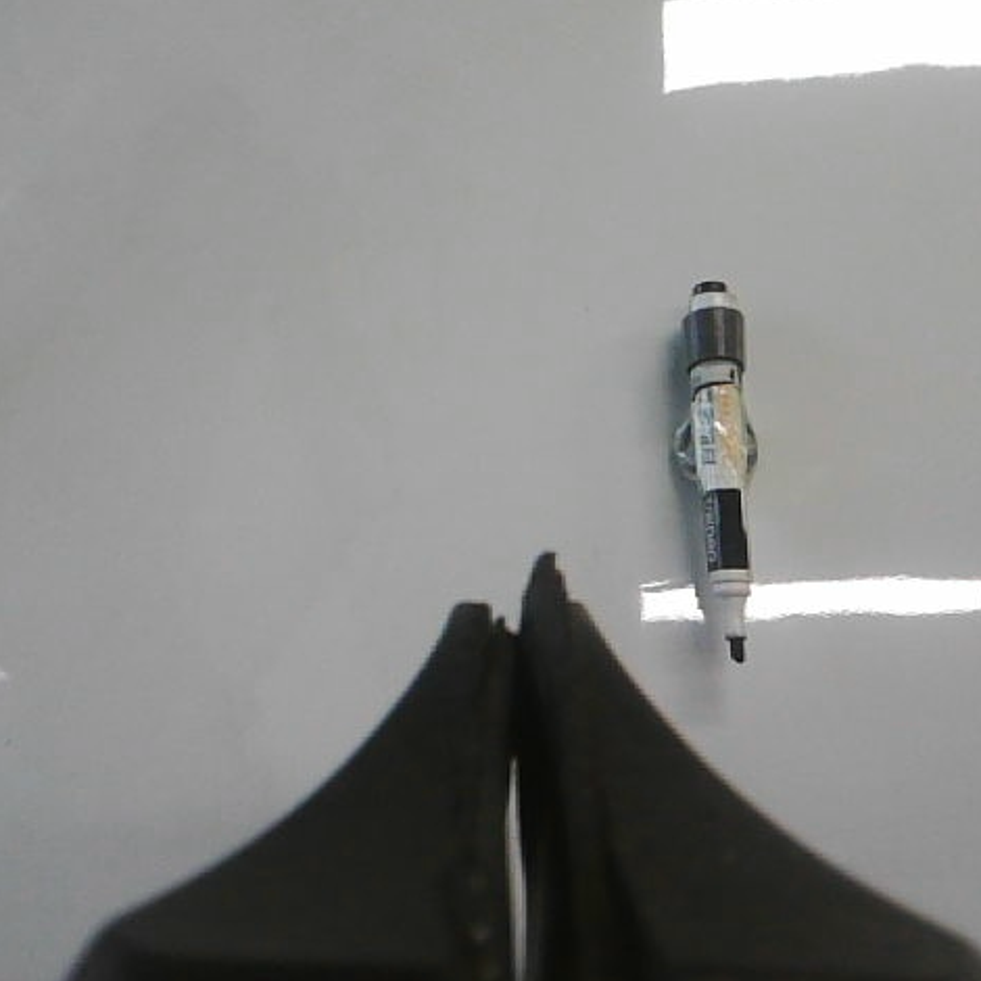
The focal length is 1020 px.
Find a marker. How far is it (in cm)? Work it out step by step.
Location: (714, 322)
Endpoints: (711, 282), (732, 659)
Apparent size = sqrt((732 - 711)^2 + (659 - 282)^2) = 378 px
Real size ≈ 13.6 cm
Distance = focal length * real size / apparent size = 1020 * 13.6 / 378 = 36.7 cm
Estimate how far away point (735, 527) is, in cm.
35.3
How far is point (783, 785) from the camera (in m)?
0.357
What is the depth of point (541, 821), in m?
0.095
